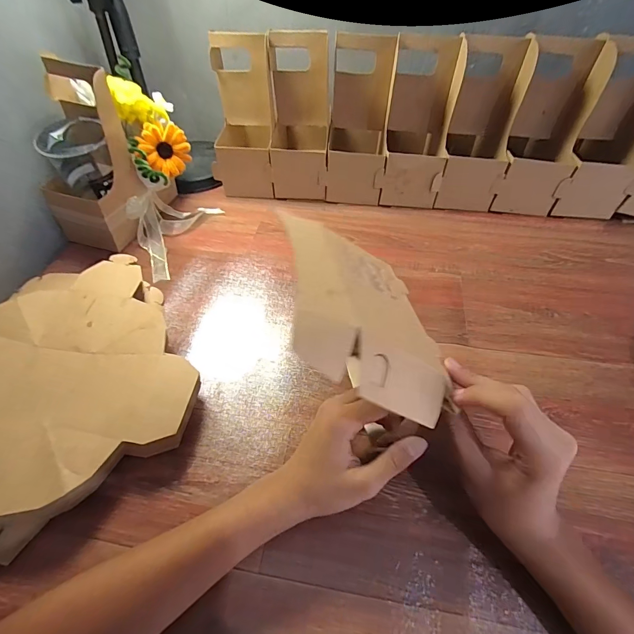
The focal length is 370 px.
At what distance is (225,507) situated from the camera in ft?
0.965

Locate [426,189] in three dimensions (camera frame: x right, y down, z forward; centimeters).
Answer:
(18.2, -21.3, 60.8)

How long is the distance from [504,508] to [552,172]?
52.1 centimetres

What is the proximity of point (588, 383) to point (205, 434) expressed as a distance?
0.418 meters

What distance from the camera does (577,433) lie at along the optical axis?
1.202 feet

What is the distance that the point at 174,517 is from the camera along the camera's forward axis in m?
0.326

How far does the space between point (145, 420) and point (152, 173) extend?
361 millimetres

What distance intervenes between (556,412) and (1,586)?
0.523m

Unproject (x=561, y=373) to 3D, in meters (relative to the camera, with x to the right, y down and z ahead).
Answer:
(0.276, 0.064, 0.412)

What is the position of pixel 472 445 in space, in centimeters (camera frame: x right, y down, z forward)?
(11.5, 9.5, 26.9)

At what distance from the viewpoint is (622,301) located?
48.3cm

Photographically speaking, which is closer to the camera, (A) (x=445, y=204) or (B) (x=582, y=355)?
(B) (x=582, y=355)

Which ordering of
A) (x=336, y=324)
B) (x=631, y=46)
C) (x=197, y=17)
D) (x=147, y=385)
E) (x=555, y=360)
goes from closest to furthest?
(x=336, y=324) < (x=147, y=385) < (x=555, y=360) < (x=631, y=46) < (x=197, y=17)

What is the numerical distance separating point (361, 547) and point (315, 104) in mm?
632

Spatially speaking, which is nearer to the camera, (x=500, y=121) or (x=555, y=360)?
(x=555, y=360)

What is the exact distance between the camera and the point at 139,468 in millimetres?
347

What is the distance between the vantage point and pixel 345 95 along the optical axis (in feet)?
2.235

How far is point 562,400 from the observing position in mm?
387

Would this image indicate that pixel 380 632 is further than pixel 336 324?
Yes

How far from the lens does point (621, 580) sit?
0.944ft

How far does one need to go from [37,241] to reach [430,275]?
1.881 feet

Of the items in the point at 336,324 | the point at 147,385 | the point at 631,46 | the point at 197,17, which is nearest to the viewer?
the point at 336,324

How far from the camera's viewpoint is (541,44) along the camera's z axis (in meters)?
0.525
